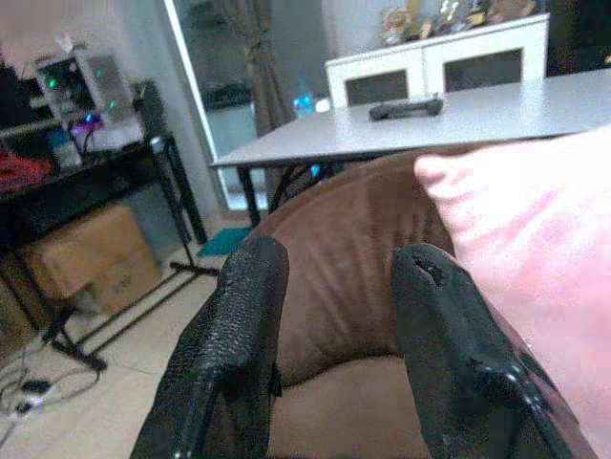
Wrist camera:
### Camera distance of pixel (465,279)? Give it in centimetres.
7.7 centimetres

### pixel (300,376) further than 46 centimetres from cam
yes

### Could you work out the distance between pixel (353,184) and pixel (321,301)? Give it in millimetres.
235 millimetres

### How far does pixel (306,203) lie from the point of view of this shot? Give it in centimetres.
76.0 centimetres

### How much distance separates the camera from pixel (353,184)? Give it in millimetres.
761 millimetres

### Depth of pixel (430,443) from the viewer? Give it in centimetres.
9.0 centimetres

